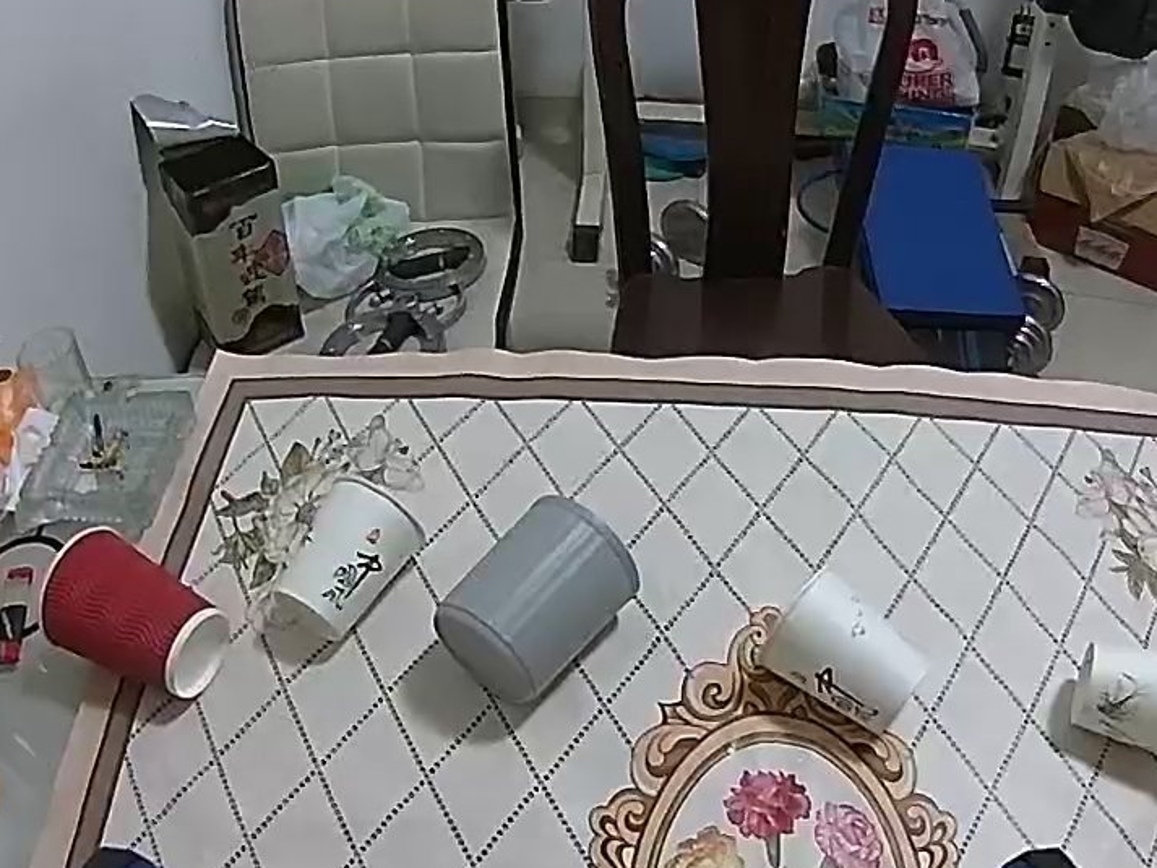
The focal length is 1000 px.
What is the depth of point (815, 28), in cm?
200.6
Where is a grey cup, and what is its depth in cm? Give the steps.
Position in the image: (539, 599)
Endpoints: (467, 674), (610, 527)
Size in pixels = √((610 − 467)² + (674 − 527)²) = 205 px
Physical size ≈ 12.2 cm
Distance = focal length × physical size ÷ size in pixels = 1000 × 12.2 ÷ 205 = 59.5 cm
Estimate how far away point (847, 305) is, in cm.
135.3
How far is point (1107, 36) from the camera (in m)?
1.670
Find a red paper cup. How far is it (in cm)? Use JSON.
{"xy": [127, 607], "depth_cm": 57.8}
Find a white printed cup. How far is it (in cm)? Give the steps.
Position in the image: (338, 558)
Endpoints: (313, 626), (386, 493)
Size in pixels = √((386 − 313)² + (626 − 493)²) = 152 px
Physical size ≈ 9.7 cm
Distance = focal length × physical size ÷ size in pixels = 1000 × 9.7 ÷ 152 = 63.8 cm
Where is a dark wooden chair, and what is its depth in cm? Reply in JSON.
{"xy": [755, 128], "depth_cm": 123.2}
